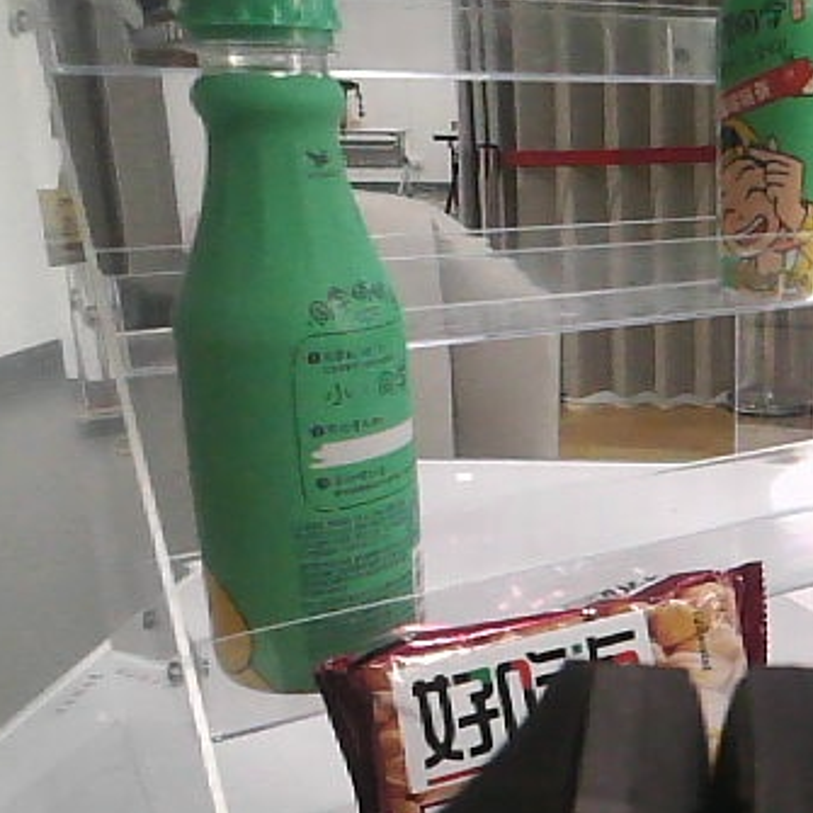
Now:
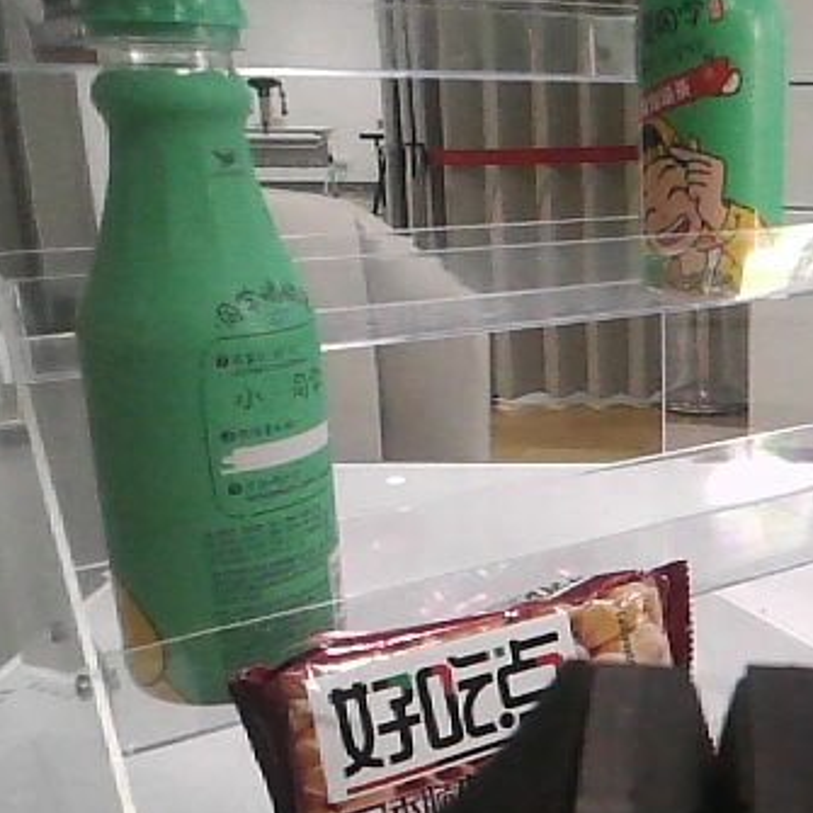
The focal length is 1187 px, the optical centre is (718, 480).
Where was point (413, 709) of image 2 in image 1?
[492, 703]
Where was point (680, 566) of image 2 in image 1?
[756, 567]
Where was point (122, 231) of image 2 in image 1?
[218, 230]
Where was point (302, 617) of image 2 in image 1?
[384, 610]
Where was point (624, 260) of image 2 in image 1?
[700, 261]
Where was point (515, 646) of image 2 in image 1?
[592, 643]
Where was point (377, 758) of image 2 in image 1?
[457, 750]
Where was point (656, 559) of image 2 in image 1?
[730, 560]
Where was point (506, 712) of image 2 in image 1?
hidden
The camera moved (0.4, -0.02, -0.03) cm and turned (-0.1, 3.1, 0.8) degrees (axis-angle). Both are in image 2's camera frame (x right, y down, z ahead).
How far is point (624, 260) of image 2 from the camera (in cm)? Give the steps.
Match in image 1: (700, 261)
Lens distortion: small
Corrected for the turn = (700, 261) rotated by (0.1, -3.1, -0.8) degrees = (633, 259)
Parallax in x = 633 - 624 = 9 px, too small to triangulate
Depth by eye ≈ 48.6 cm
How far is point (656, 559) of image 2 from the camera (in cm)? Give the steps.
Match in image 1: (730, 560)
Lens distortion: small
Corrected for the turn = (730, 560) rotated by (0.1, -3.1, -0.8) degrees = (667, 558)
Parallax in x = 667 - 656 = 11 px
Pixels from centre = 667 - 718 = -51 px
Depth = (focal length * move right - pixels from centre * move ahead) / parallax = (1187 * 0.4 - (-51) * (-0.03)) / 11 = (474.8 - 1.53) / 11 = 473.27 / 11 = 43.0 cm
